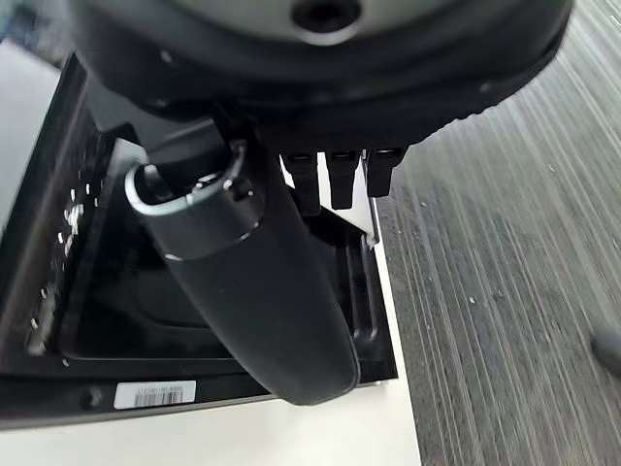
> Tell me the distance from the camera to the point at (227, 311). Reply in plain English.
It's about 6.7 centimeters away.
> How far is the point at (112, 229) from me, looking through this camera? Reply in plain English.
The camera is 22.3 centimeters from the point at (112, 229).
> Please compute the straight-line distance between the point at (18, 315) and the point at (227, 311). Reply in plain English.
About 17.2 centimeters.
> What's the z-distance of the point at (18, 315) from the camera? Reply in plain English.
Close to 16.0 centimeters.
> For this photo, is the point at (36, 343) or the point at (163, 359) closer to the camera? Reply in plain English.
The point at (36, 343) sits closer.
